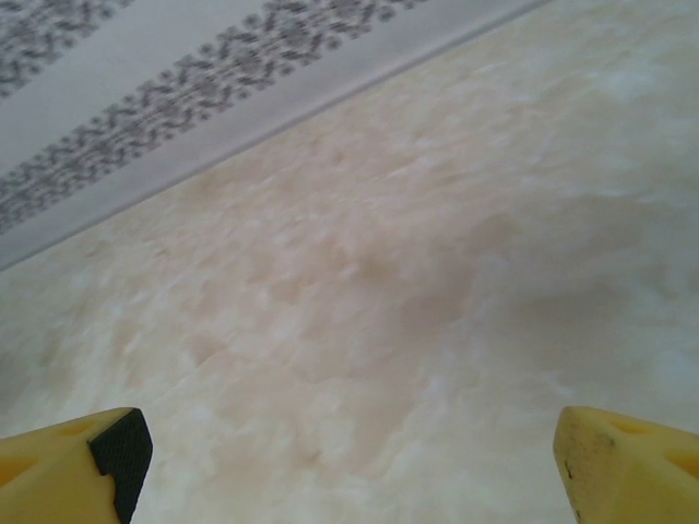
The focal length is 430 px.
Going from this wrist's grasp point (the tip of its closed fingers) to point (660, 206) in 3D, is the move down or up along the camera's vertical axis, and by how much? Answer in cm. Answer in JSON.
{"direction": "up", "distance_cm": 6.8}

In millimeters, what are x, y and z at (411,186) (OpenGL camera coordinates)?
(48, 63, -335)

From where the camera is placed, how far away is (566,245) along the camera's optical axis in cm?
24.8

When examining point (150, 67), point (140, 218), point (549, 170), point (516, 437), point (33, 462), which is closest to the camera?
point (33, 462)

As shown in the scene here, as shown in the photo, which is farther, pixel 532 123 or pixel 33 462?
pixel 532 123

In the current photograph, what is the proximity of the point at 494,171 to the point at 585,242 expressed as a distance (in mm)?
86

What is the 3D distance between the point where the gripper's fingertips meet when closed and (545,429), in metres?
0.153

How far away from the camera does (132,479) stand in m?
0.089

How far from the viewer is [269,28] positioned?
1.394 feet

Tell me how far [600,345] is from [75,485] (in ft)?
0.727

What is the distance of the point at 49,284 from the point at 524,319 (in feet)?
2.020

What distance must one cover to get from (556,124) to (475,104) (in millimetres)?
73

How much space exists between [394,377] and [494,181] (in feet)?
0.493

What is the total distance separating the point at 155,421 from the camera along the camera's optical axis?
0.343 metres

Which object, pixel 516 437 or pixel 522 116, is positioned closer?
pixel 516 437

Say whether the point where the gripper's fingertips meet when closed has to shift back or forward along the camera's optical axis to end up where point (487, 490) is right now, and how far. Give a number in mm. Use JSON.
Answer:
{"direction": "forward", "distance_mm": 111}

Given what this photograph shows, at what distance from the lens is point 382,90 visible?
16.62 inches

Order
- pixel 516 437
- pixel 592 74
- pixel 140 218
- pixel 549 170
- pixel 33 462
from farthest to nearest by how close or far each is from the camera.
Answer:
pixel 140 218 > pixel 592 74 > pixel 549 170 > pixel 516 437 > pixel 33 462

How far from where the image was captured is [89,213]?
0.642 meters

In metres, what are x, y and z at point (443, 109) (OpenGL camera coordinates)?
(0.080, 0.133, -0.362)

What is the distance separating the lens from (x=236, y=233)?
0.421m

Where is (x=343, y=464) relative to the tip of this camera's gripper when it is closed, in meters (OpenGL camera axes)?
(-0.004, -0.079, -0.154)

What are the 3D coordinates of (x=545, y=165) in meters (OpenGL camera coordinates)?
(0.130, 0.067, -0.283)

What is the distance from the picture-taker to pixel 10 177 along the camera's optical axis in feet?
1.931

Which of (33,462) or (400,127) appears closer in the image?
(33,462)

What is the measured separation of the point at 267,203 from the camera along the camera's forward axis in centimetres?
42.1

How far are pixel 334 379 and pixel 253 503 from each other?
0.090m
